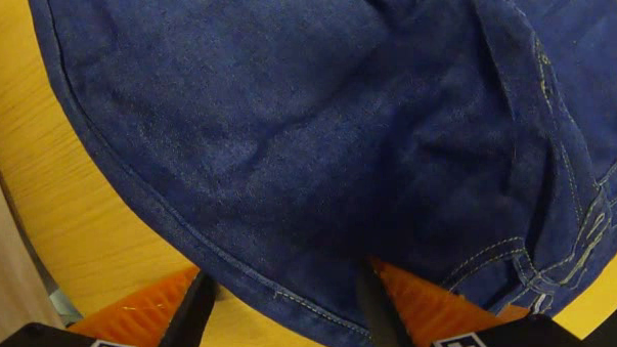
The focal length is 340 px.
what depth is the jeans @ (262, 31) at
I'd say 117 millimeters.
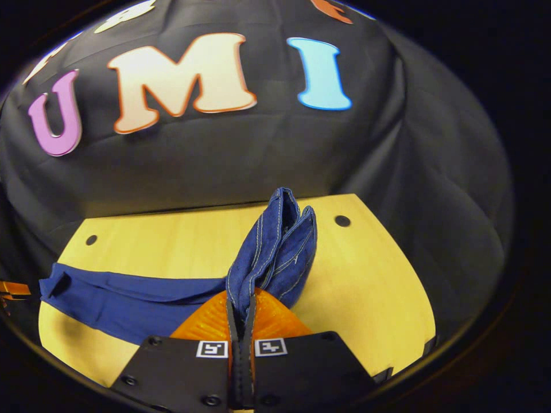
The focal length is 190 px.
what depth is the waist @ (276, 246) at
I'd say 147 millimeters.
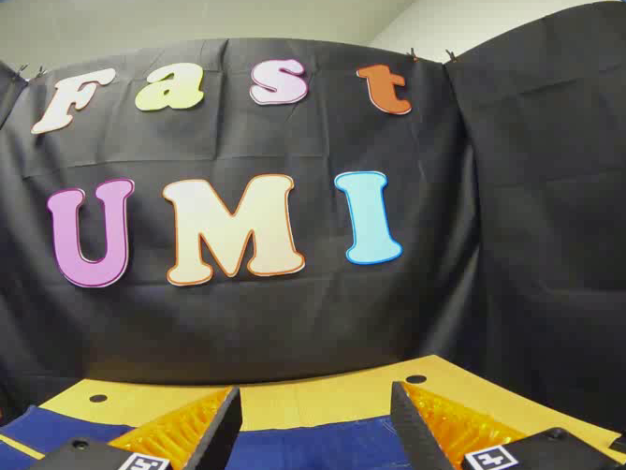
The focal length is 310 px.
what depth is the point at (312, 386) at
I'd say 698 millimeters.
